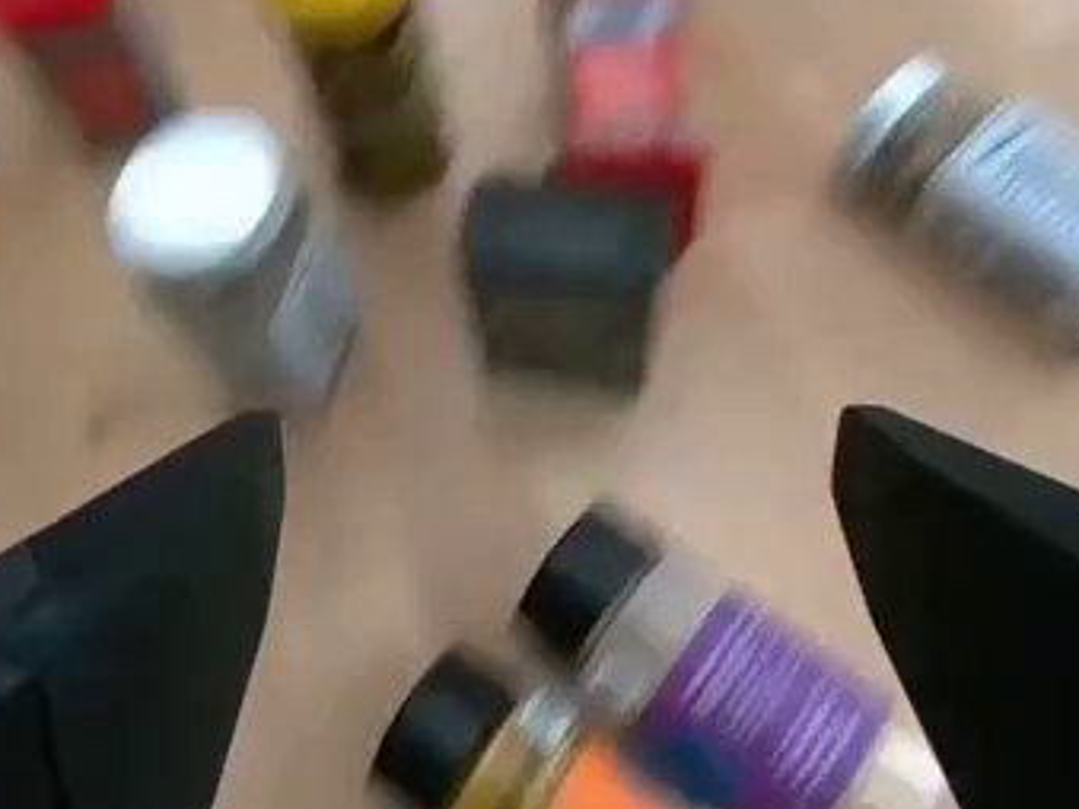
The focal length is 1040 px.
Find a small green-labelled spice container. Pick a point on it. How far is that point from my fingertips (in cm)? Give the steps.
Where the fingertips would meet: at (559, 455), depth ≈ 10.9 cm
Small green-labelled spice container: at (568, 246), depth ≈ 28.4 cm
Forward = object depth − fingertip depth = 28.4 − 10.9 = 17.5 cm
Right of the fingertips ≈ 1.9 cm
Down from the fingertips ≈ -2.7 cm
Distance = √(forward² + right² + down²) = √(17.5² + 1.9² + (-2.7)²) = 17.8 cm
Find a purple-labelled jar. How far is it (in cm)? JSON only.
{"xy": [759, 727], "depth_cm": 25.6}
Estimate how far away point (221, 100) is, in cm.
42.4
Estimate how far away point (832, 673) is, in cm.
26.6
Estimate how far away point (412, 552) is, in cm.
33.0
